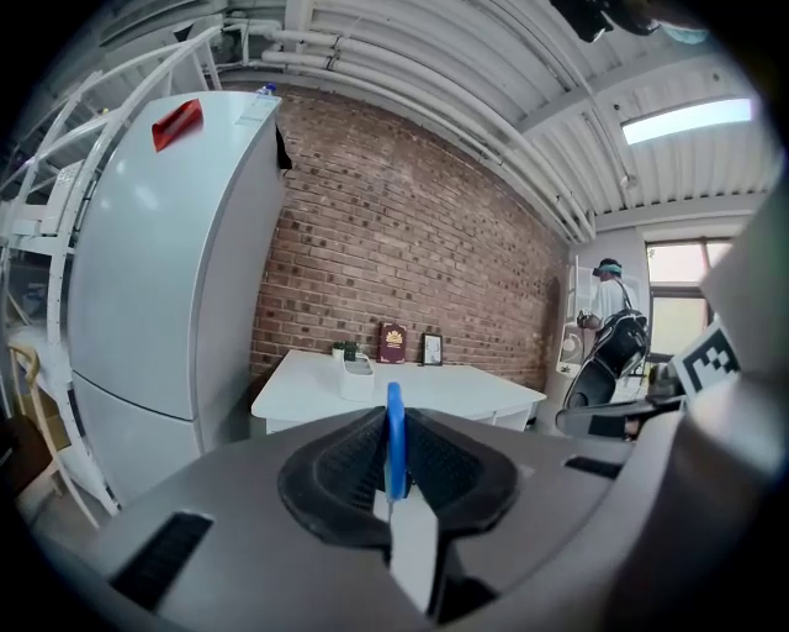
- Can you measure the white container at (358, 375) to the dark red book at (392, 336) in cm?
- 54.3 centimetres
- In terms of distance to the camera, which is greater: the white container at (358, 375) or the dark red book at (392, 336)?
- the dark red book
